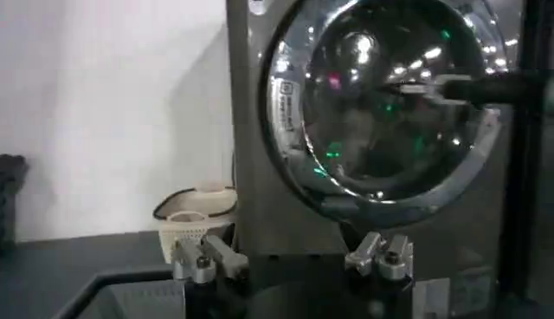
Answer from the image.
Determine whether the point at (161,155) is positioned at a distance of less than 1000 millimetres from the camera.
No.
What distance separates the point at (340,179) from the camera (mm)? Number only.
681
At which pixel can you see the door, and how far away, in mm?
(381,96), 684 millimetres
